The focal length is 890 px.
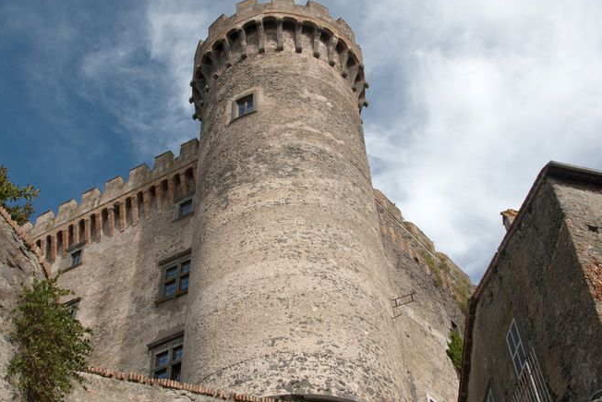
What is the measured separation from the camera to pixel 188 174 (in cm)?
2725

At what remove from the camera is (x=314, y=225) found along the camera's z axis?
1890 centimetres

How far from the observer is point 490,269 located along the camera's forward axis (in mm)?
18630

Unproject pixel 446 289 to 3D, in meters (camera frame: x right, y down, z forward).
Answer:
(4.79, 2.92, 29.51)

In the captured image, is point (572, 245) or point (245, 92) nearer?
point (572, 245)

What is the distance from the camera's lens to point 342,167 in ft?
68.9

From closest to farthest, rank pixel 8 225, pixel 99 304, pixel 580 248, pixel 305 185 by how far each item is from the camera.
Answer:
pixel 8 225, pixel 580 248, pixel 305 185, pixel 99 304

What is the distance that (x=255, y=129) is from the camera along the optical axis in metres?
21.7

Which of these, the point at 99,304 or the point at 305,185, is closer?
the point at 305,185

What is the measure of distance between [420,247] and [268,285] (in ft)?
43.5

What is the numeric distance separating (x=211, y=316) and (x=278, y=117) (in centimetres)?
611

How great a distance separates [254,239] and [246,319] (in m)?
2.17

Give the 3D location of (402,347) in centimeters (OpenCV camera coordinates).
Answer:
(263, 383, 2334)

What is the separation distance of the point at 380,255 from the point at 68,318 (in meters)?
10.7

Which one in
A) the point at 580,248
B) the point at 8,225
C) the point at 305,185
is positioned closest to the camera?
the point at 8,225

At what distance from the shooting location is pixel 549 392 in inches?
584

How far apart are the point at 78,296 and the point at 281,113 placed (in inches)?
353

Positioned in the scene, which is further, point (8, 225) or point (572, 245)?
point (572, 245)

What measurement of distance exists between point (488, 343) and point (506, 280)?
158 cm

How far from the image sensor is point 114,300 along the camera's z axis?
24960 millimetres

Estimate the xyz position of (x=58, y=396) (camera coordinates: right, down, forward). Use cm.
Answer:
(-276, 223, 1004)

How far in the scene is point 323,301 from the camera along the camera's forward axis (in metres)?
17.3

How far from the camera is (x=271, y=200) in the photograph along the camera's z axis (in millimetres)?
19495
